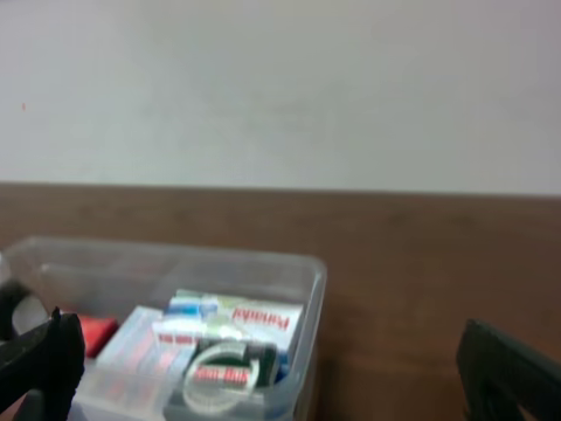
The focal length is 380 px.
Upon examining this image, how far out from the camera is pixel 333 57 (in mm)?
530

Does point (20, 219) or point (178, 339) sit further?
point (20, 219)

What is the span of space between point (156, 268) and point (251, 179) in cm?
33.1

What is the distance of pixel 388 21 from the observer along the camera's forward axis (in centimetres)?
49.0

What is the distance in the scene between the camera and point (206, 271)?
34.9 cm

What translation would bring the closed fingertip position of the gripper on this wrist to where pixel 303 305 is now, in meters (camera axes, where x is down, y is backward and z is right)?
(0.044, -0.221, 0.022)

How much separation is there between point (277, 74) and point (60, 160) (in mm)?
513

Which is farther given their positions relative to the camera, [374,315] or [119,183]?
[119,183]

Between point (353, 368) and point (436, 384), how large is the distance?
66 mm

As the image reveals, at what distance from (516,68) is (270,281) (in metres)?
0.415

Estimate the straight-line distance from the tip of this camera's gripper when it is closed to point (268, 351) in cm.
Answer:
20.1

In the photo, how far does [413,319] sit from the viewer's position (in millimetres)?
370

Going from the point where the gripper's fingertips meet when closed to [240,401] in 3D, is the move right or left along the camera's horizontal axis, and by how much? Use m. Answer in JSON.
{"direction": "left", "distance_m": 0.022}

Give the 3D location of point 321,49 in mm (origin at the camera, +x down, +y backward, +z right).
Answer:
(-224, -529, 58)

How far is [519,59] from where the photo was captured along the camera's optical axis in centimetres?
47.3

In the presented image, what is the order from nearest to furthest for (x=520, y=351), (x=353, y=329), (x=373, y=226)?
(x=520, y=351), (x=353, y=329), (x=373, y=226)

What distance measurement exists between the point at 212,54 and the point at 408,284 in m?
0.432

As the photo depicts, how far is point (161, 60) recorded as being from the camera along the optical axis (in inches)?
23.69

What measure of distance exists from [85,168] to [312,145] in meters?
0.480

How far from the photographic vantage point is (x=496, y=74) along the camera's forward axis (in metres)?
0.487

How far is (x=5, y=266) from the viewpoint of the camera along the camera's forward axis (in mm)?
330

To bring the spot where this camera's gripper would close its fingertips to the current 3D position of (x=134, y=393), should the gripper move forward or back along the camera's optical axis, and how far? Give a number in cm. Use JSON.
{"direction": "forward", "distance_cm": 15.7}

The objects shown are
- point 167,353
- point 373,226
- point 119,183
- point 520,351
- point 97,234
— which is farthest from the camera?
point 119,183

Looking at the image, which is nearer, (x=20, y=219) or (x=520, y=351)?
(x=520, y=351)

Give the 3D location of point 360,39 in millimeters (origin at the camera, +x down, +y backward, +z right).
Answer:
(-230, -510, 107)

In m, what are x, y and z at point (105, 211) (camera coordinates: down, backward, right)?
(0.001, -0.654, -0.306)

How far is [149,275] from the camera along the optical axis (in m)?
0.369
